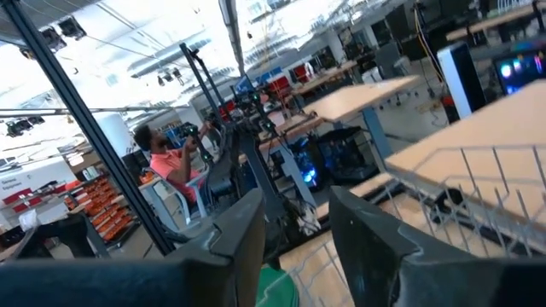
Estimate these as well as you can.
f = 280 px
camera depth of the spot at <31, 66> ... 355.8 cm.
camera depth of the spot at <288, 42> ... 542.6 cm.
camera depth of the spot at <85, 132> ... 75.3 cm.
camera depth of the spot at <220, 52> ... 527.5 cm.
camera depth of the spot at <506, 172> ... 70.0 cm.
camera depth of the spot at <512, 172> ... 69.0 cm.
